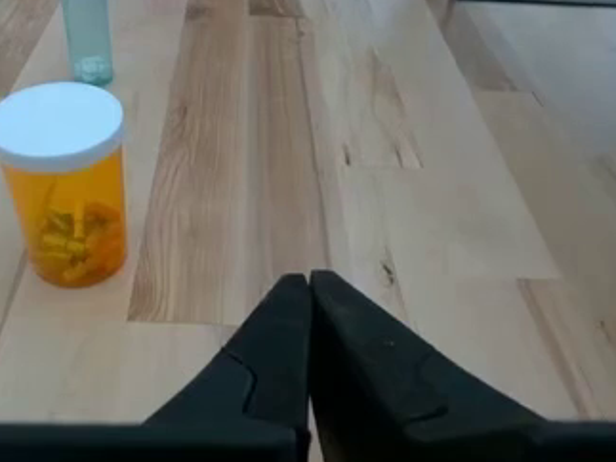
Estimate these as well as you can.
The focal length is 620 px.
To spot the small orange bottle at pixel 58,123 near the end of an edge-to-edge sweep of the photo, should the sweep begin at the left or right edge?
right

Where would you grab the small orange bottle at pixel 58,123, its left or right side, to pull it out toward the nearest side edge of the image?
left

